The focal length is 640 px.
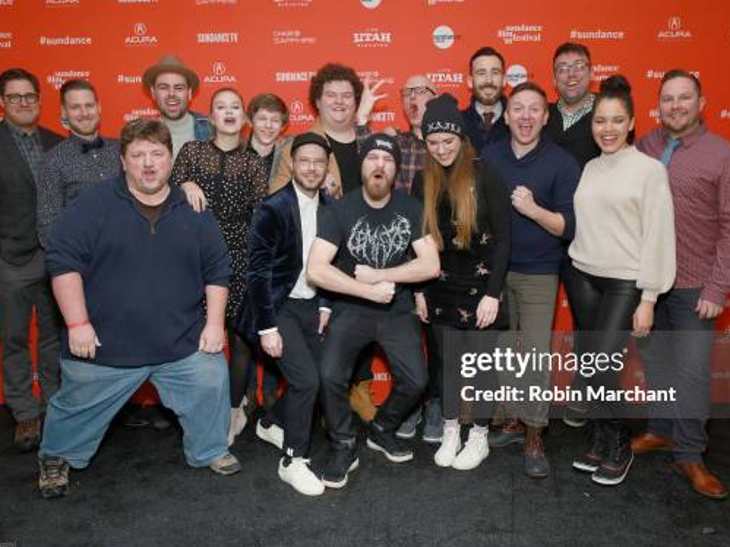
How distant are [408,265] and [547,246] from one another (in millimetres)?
710

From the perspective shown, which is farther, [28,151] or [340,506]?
[28,151]

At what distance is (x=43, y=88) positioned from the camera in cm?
399

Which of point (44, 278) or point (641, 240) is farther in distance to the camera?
point (44, 278)

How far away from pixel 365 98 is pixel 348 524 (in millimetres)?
2148

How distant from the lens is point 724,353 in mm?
4136

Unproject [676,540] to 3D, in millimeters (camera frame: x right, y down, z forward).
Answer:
(1246, 1067, 2562)

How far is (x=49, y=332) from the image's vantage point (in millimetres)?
3601

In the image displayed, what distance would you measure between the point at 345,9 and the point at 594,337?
8.06ft

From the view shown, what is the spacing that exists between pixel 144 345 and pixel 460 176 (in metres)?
1.62

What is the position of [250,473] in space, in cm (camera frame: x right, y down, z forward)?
(-56, 98, 315)

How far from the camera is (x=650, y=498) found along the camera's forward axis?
2.87 meters

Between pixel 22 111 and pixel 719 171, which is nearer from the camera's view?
pixel 719 171

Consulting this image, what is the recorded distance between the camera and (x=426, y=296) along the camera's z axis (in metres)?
3.12

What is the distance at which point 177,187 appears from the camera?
3.00 metres

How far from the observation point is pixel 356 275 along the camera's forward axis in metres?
2.90

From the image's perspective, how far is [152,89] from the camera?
3.66 meters

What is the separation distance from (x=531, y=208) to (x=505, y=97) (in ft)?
3.14

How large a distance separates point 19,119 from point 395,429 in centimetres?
257

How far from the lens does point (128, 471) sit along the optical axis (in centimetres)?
318

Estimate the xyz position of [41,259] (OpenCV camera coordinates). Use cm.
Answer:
(-177, -8, 350)
